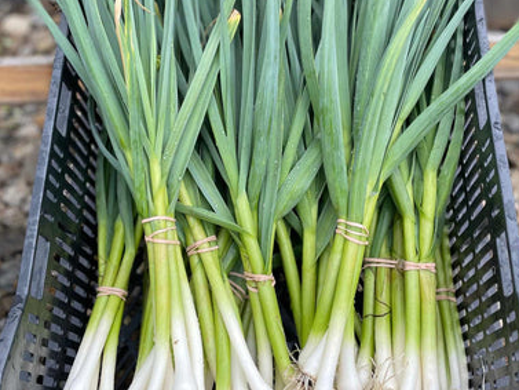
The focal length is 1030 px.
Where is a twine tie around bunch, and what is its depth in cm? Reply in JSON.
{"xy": [255, 280], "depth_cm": 79.5}
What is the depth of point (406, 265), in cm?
80.4
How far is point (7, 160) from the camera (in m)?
1.195
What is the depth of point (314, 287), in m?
0.813
